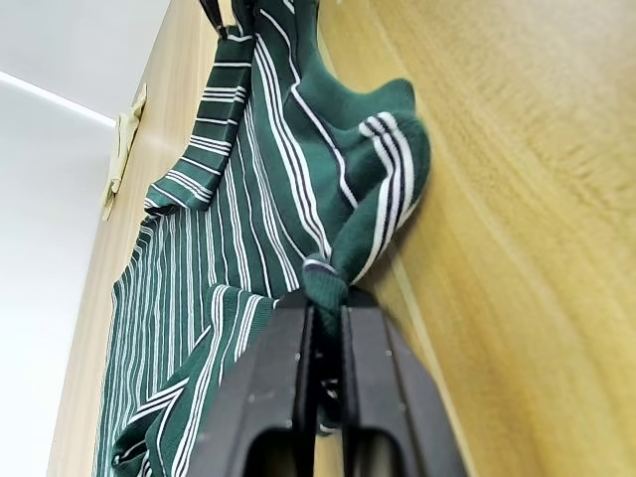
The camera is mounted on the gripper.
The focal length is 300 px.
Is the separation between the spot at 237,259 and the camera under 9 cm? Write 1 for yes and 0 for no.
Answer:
0
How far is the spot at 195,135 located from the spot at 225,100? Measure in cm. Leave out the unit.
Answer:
4.2
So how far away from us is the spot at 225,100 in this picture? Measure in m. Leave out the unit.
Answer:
0.205
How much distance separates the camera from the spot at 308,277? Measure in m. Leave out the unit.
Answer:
0.085
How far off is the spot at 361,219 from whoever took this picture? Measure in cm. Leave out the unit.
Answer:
8.4
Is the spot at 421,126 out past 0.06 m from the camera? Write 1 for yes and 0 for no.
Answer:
1
